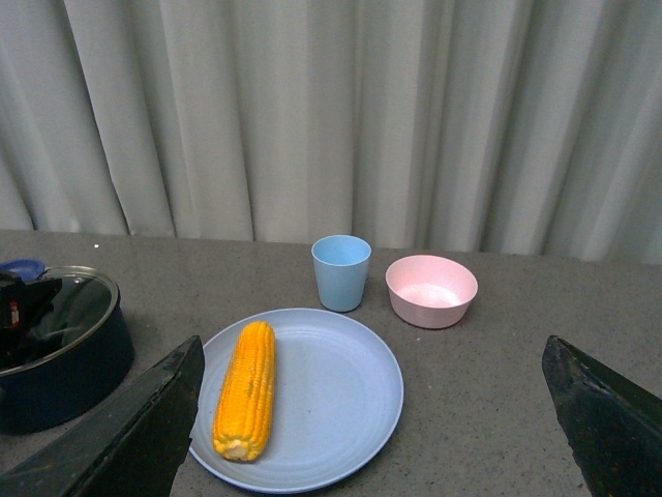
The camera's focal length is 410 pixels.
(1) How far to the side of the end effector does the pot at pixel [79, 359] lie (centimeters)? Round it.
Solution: Left by 25 centimeters
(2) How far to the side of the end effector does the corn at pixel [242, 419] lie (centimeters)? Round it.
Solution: Left by 9 centimeters
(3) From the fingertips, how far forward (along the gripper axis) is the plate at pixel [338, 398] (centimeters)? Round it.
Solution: 22 centimeters
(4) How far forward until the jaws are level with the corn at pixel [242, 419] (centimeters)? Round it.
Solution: 16 centimeters
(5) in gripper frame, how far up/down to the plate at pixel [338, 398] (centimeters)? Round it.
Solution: Down by 28 centimeters
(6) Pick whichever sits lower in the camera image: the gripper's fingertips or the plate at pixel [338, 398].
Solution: The plate at pixel [338, 398]
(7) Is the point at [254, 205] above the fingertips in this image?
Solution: Yes
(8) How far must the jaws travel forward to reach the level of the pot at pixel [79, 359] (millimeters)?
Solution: 210 millimeters
